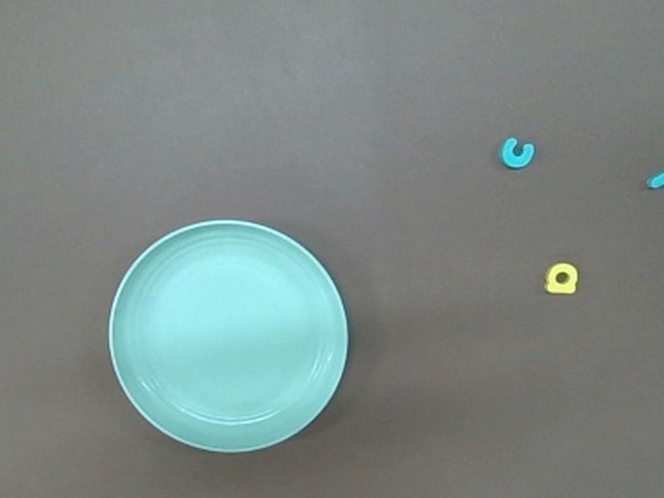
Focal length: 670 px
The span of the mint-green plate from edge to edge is 19.8 cm.
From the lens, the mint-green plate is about 57.4 cm away.
